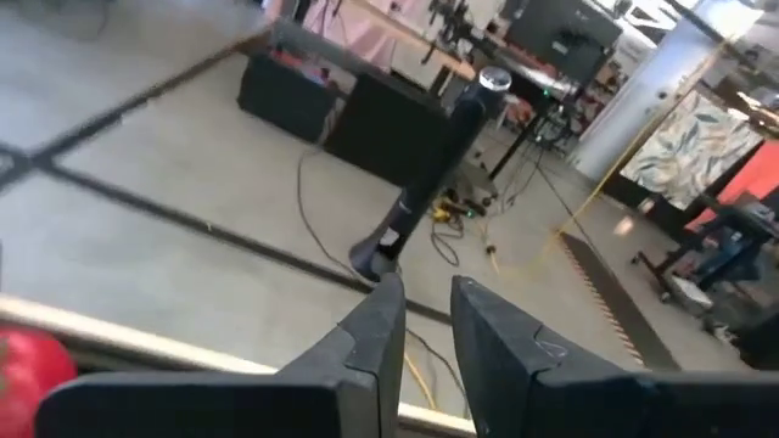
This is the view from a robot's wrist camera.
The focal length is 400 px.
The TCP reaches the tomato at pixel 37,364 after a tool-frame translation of 6.9 inches to the left, 2.7 inches down and 2.0 inches forward.
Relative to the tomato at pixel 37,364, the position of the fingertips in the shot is higher.
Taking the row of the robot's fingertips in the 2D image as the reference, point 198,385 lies below it.
